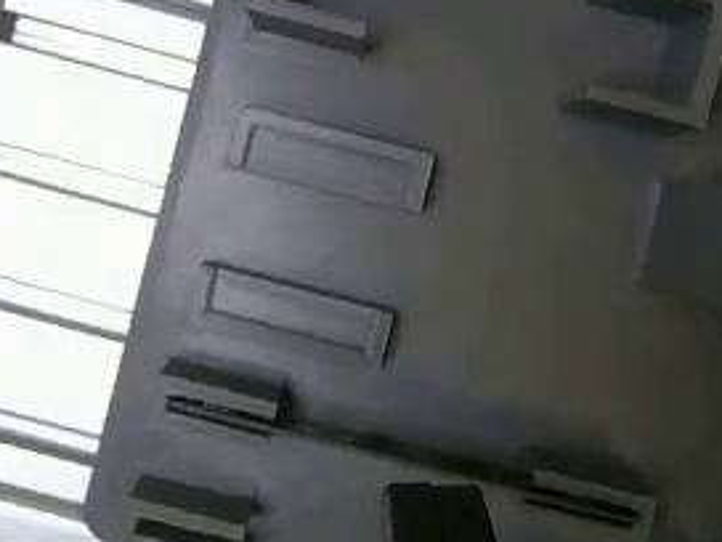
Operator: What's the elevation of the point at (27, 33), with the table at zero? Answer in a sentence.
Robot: Its height is 0.000m.
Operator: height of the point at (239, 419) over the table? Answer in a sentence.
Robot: Its height is 0.034m.
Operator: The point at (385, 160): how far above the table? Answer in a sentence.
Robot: Its height is 0.017m.
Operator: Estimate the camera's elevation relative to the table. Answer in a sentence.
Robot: The camera is at 0.320m.
